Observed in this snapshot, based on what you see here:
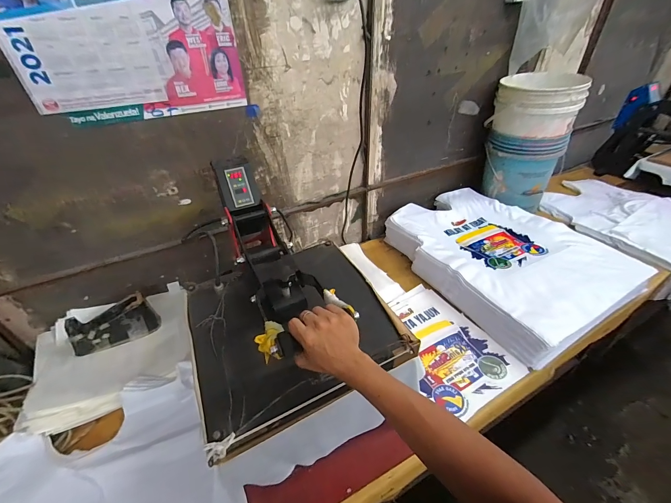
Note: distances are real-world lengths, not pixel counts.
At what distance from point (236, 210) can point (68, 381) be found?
60.9 cm

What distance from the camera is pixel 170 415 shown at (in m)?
0.71

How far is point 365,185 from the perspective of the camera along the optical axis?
117.8 centimetres

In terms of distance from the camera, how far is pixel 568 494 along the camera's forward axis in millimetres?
1235

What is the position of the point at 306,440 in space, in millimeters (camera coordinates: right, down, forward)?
(-63, 409, 647)

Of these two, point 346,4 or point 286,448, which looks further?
point 346,4

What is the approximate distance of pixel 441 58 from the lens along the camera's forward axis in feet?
3.54

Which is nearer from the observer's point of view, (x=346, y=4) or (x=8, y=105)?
(x=8, y=105)

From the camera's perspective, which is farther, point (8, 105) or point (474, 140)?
point (474, 140)

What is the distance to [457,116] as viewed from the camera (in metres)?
1.28

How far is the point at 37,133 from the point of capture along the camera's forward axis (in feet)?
2.19

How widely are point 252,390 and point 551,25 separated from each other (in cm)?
161.8

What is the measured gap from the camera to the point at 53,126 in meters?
0.68

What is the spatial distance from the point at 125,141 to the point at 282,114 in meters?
0.42

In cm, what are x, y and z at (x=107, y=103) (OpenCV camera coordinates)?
(-53.0, -34.3, 69.6)

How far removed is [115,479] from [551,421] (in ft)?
5.71

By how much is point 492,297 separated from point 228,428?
76.8 cm

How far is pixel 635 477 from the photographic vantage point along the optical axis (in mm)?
1128

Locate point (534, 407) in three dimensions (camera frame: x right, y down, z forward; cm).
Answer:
(99.8, 78.6, 150.4)

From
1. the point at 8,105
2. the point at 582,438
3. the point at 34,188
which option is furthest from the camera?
the point at 582,438

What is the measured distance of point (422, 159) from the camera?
1.26 metres

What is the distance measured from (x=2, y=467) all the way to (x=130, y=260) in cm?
52.0

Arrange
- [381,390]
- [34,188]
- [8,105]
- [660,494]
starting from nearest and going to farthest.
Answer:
[381,390]
[8,105]
[34,188]
[660,494]
